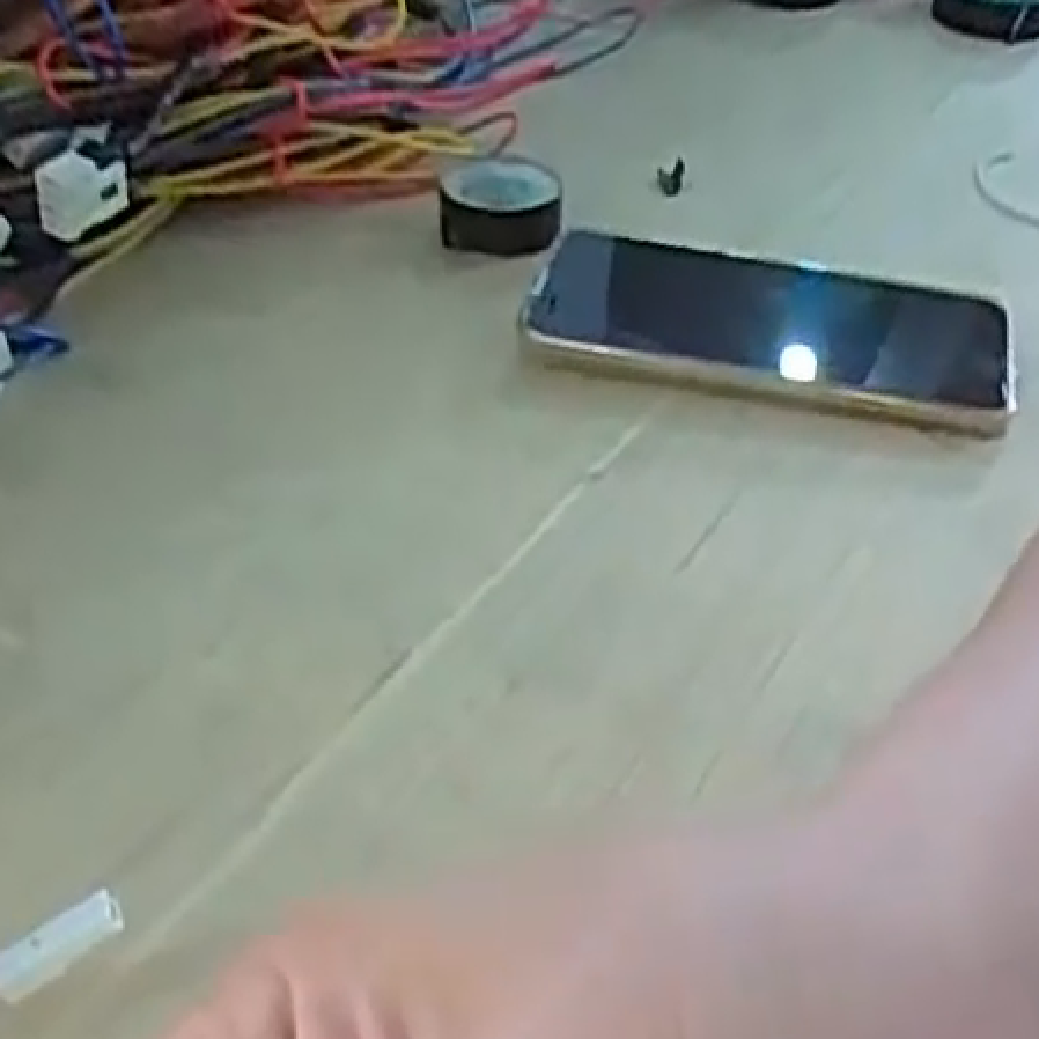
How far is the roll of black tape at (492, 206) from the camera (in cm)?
54.3
